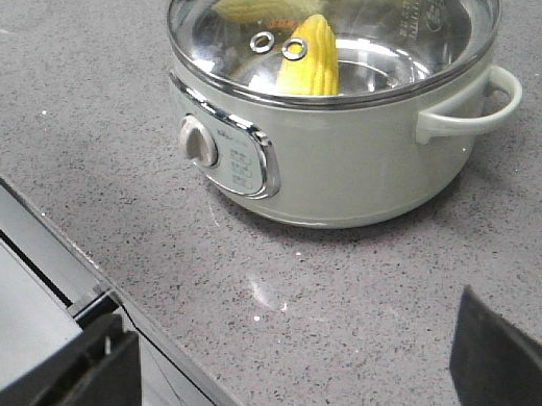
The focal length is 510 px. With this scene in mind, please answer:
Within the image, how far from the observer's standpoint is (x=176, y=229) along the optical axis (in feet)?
1.42

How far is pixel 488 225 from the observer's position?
40.6 centimetres

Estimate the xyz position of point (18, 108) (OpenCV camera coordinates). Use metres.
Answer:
(-0.272, -0.101, 0.564)

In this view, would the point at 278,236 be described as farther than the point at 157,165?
No

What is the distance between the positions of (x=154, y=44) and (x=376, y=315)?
1.442 ft

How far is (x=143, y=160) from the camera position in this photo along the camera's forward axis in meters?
0.49

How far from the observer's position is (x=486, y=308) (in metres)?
0.11

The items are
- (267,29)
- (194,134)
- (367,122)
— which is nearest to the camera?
(367,122)

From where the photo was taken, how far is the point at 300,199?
36.6 centimetres

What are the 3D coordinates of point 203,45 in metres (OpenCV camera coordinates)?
(-0.050, -0.119, 0.389)

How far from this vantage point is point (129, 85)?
1.891 feet

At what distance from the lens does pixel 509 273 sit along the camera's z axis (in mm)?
376

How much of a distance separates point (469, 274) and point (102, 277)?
0.28 meters

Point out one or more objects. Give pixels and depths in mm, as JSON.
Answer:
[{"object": "pot", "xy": [348, 168], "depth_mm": 339}]

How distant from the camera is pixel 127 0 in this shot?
70.9 centimetres

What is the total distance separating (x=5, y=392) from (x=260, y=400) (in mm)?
267

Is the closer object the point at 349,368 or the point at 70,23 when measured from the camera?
the point at 349,368

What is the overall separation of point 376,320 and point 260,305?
0.08m
